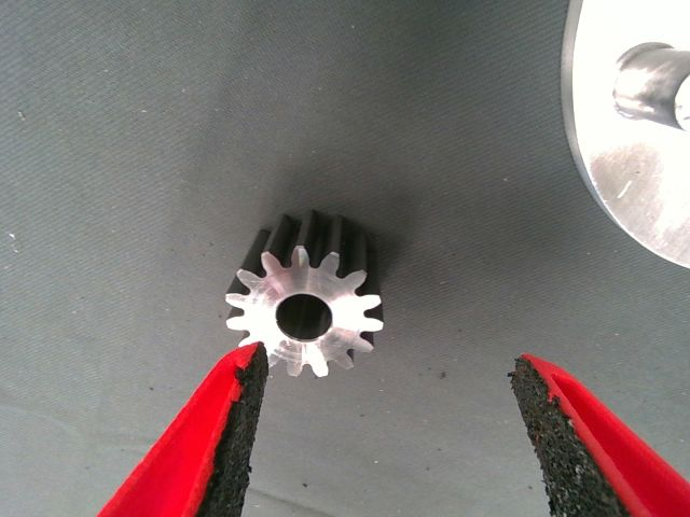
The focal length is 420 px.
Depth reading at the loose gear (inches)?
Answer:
I'd estimate 4.6 inches.
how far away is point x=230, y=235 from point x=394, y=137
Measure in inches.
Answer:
Just about 2.2 inches.
